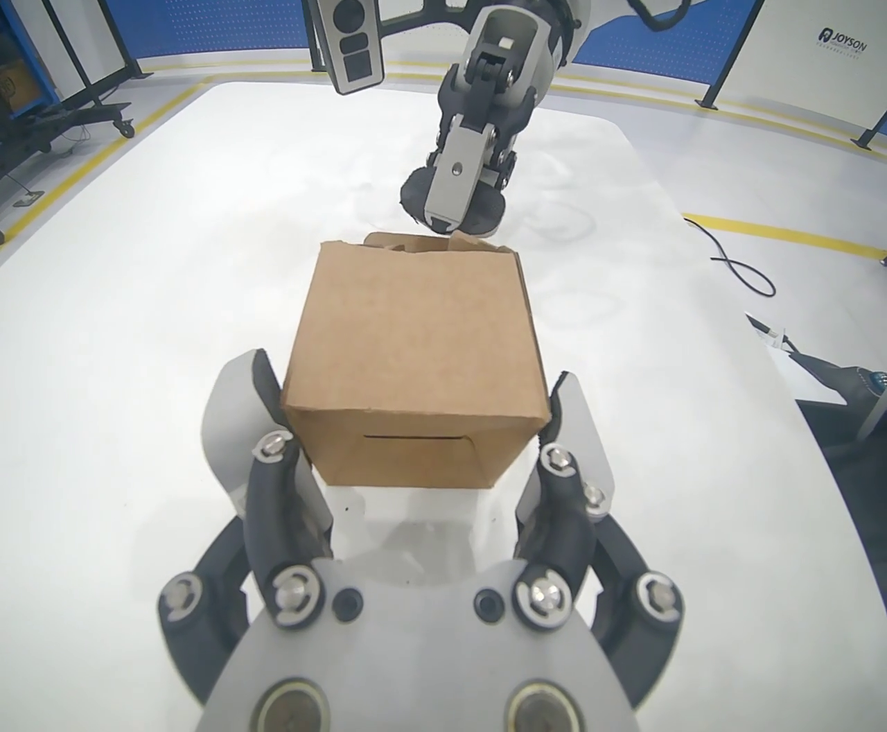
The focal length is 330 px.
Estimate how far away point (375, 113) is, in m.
0.417
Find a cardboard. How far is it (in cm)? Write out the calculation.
Position in the image: (417, 380)
Edge pixels: (291, 358), (540, 362)
Apparent size = √((540 − 291)² + (362 − 358)²) = 249 px
True size ≈ 7.5 cm
Depth = focal length × true size / apparent size = 330 × 7.5 / 249 = 9.9 cm
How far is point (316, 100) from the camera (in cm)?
43.3
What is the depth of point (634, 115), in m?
2.075
